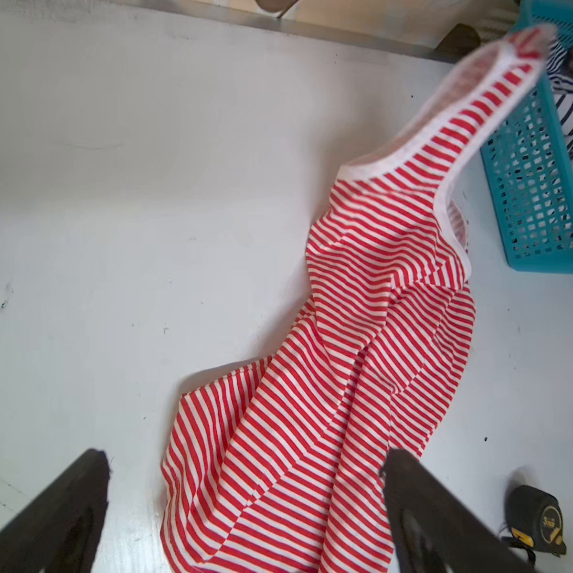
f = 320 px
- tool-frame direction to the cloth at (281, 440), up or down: down
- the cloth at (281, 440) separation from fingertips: 0.228 meters
